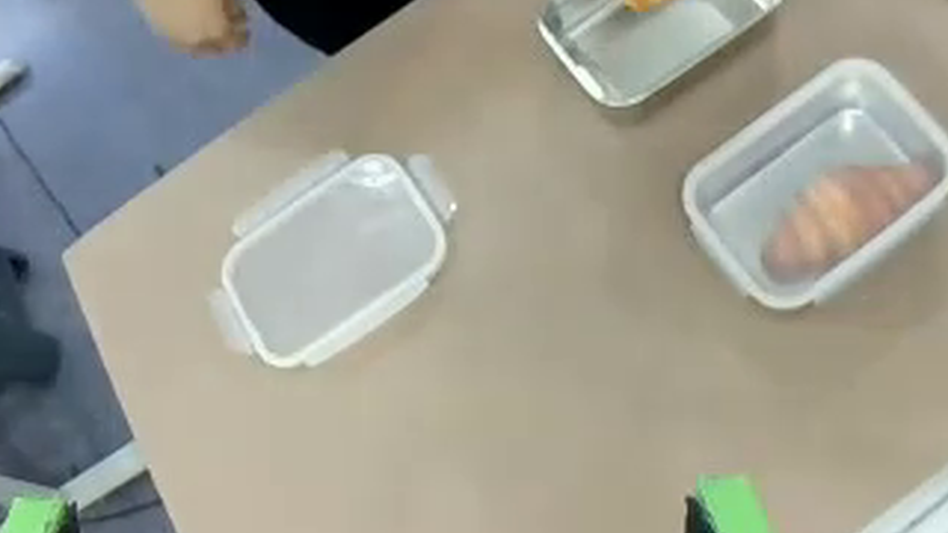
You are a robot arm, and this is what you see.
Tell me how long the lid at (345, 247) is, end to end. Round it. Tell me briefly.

around 9 inches

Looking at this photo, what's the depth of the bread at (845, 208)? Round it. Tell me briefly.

It's 29 inches away.

